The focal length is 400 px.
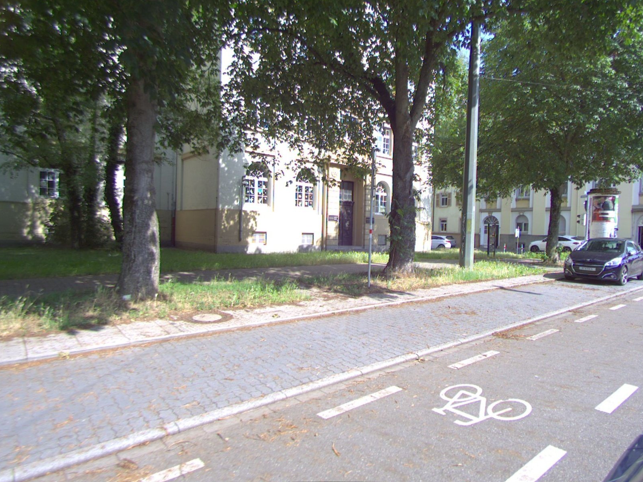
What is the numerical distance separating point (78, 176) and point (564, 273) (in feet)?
61.1

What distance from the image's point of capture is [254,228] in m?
21.7

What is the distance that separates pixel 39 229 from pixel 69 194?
4.73 meters

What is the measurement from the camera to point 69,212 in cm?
1840

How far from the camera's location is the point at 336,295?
8430 mm

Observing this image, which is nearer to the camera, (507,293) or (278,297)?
(278,297)

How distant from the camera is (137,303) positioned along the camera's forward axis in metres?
6.55

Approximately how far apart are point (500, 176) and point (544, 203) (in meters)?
21.4

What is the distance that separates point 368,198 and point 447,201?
26935 mm

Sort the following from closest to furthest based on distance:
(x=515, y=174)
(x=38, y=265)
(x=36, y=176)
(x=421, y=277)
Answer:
(x=421, y=277) → (x=38, y=265) → (x=515, y=174) → (x=36, y=176)

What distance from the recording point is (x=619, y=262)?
12.2m

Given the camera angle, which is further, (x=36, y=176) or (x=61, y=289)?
(x=36, y=176)

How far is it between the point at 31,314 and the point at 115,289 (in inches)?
45.4

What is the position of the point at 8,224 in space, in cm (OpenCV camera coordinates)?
(-1566, -80, 2046)

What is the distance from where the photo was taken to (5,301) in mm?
6654

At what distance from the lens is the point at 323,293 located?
28.5 feet

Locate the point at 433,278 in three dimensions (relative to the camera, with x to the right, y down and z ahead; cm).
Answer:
(316, 100, 1112)

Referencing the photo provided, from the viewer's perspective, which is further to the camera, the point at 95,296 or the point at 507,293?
the point at 507,293

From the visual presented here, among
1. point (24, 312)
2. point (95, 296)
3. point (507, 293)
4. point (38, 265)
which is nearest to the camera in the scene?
point (24, 312)

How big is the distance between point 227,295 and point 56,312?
2.70 meters

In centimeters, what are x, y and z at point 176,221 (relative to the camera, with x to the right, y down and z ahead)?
(-895, -118, 2508)

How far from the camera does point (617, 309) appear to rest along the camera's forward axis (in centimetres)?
824

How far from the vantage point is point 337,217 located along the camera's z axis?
983 inches
